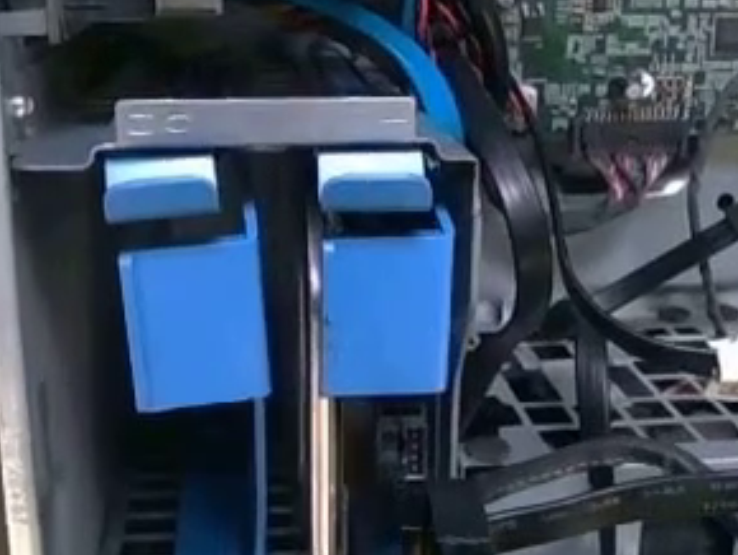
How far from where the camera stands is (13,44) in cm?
14.3

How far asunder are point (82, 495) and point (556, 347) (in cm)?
14.8

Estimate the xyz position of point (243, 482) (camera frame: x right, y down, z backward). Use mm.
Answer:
(-33, 53, -266)

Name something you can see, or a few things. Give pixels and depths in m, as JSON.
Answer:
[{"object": "perforated metal cage", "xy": [683, 406], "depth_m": 0.266}]

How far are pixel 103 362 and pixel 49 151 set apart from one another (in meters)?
0.091

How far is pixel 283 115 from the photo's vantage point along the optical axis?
0.146 m

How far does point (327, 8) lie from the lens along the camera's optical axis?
0.651 feet

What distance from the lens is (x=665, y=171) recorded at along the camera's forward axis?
301 mm

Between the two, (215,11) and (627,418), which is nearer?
(215,11)

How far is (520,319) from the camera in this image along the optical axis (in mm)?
201

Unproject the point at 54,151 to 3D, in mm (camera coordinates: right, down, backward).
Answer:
(-47, -19, -147)

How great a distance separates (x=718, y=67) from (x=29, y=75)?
21.1 centimetres

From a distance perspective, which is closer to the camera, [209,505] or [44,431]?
[44,431]

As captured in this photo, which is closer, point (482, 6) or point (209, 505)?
point (482, 6)

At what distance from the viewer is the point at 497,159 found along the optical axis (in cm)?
19.2

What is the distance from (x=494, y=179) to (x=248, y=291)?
60mm

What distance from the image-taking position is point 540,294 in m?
0.196

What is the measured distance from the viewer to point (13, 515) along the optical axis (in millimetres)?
148
